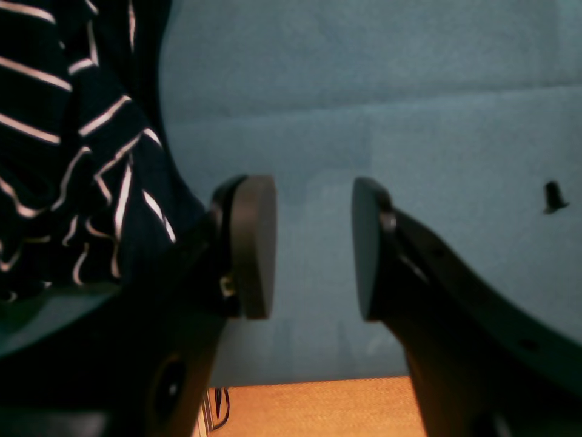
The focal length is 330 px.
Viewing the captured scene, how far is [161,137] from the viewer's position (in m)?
0.207

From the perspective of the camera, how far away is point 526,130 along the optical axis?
194 millimetres

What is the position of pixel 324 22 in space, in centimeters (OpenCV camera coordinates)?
(2.1, -11.9, 20.1)

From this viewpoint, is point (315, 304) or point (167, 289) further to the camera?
point (315, 304)

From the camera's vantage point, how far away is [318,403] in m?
0.204

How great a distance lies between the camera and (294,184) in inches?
7.99

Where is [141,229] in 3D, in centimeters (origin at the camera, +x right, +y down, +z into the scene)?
(-8.3, 0.6, 19.1)

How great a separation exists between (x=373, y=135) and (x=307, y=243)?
3.04 inches

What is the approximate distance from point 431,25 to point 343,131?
0.084 metres

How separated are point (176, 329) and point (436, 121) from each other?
18.9 cm

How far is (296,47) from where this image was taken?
0.202m

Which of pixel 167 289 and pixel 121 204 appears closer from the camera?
pixel 167 289

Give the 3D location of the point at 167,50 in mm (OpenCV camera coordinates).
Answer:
(-75, -102, 207)

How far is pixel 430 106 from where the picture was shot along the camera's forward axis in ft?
0.647

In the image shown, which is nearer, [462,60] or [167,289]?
[167,289]

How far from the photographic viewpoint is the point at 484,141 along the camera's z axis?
0.195m

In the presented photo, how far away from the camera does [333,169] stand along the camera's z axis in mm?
201

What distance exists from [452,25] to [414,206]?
11.3 centimetres

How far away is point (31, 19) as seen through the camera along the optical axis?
17.6 cm

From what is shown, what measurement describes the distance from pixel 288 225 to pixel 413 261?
0.429 feet

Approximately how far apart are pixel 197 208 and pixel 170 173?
0.026m
